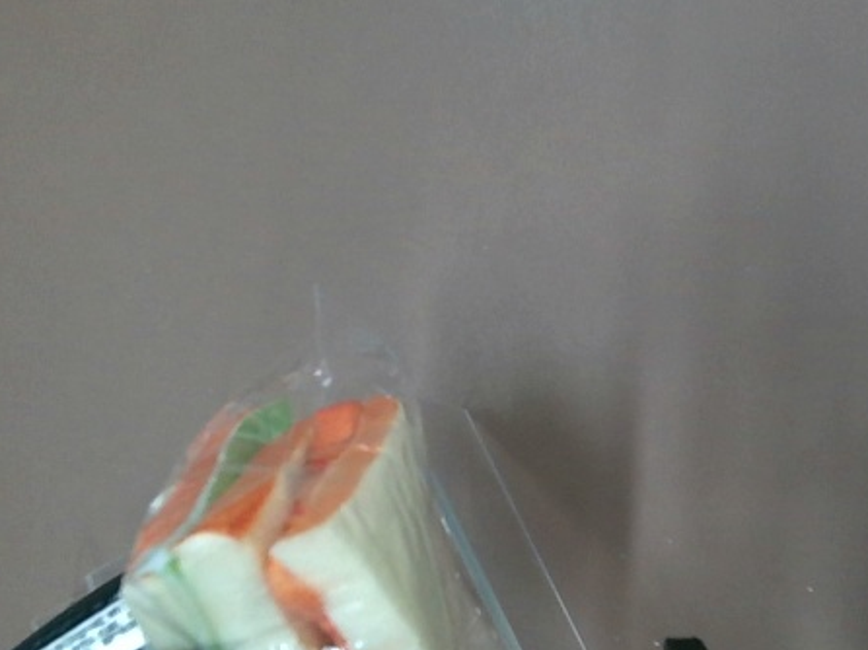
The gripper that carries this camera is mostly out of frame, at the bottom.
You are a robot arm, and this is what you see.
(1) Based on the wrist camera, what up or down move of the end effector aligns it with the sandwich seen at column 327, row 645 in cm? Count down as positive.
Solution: -1.2
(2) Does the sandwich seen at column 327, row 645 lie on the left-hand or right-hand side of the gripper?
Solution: left
